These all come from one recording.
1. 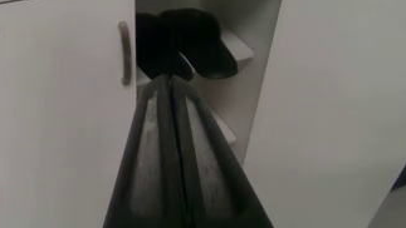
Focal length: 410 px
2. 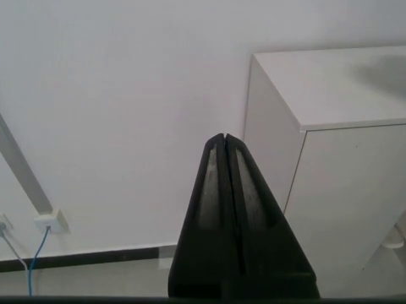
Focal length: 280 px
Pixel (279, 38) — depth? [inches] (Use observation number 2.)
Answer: Roughly 22.2 inches
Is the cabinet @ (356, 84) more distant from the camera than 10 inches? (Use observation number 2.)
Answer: Yep
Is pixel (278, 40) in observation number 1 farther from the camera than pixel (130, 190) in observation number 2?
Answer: Nope
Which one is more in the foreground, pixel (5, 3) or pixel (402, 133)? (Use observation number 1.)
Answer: Pixel (5, 3)
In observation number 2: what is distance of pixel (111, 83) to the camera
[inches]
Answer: Roughly 22.9 inches
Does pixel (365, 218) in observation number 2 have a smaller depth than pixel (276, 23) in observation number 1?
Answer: Yep
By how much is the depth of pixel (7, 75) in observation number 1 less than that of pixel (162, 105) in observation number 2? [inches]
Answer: 7.7 inches
